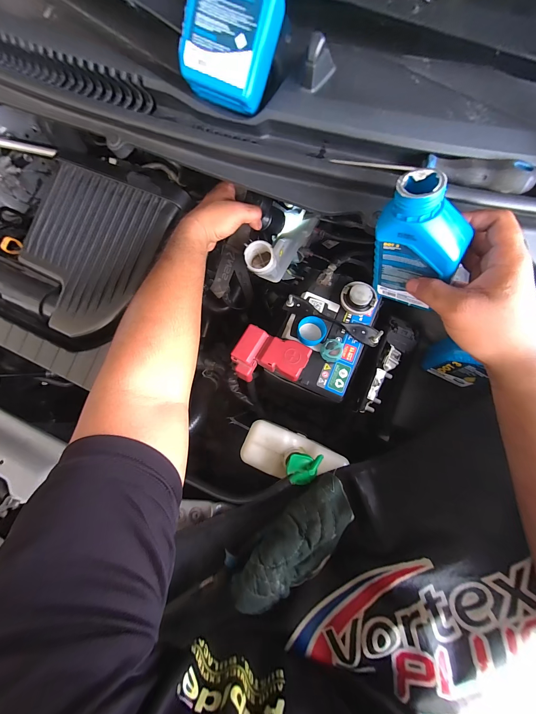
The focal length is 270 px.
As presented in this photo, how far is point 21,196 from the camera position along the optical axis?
2.260 feet

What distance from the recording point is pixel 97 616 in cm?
14.7

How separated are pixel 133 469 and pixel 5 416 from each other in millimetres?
399

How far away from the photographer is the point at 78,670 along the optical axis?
133 mm

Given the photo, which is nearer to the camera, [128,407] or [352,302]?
[128,407]

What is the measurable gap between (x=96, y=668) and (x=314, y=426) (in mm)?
447

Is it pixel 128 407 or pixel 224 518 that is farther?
pixel 224 518

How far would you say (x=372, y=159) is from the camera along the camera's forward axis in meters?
0.281

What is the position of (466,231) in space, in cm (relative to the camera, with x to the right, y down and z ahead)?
(17.2, -10.9, 23.0)

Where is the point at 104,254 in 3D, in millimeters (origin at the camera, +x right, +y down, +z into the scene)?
(-245, -154, 400)

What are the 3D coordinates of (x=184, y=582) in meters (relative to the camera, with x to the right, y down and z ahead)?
(-0.103, 0.276, 0.327)

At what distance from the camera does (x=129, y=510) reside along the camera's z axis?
0.185 m

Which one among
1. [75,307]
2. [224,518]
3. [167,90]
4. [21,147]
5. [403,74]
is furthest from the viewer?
[21,147]

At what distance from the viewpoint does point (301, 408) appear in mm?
551

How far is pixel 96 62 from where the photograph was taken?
288mm

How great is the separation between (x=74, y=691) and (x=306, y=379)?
1.063 ft

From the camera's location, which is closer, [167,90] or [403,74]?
[403,74]

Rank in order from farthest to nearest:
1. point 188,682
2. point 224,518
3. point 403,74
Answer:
point 224,518 > point 403,74 > point 188,682

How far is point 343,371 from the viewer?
388mm

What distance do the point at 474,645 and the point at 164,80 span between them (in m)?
0.661

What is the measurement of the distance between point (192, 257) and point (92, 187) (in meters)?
0.235

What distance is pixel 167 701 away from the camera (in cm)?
16.1

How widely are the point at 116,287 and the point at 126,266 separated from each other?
3.4cm
